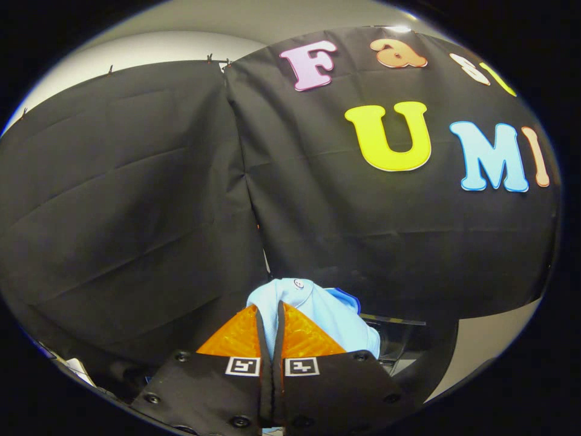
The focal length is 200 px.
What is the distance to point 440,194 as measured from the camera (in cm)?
60.1

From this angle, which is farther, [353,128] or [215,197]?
[215,197]

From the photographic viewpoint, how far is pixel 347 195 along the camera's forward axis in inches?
30.50

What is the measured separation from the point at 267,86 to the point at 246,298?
1.124m

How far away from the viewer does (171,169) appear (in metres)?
0.637

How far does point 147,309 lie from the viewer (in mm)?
551

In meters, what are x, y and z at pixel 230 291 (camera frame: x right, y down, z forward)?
(-0.265, 0.380, 0.808)

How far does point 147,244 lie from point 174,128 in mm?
541

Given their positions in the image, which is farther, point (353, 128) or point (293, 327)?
point (353, 128)

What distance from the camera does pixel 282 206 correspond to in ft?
2.791

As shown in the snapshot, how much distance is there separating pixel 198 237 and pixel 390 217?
77.9cm

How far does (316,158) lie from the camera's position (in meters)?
0.763

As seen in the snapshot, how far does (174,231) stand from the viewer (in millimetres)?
659

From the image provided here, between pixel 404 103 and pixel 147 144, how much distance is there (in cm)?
98.5

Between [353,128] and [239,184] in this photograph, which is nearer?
[353,128]

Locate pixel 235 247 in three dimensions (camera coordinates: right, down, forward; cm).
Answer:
(-23.2, 14.5, 81.0)

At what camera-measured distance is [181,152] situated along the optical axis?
2.179 ft
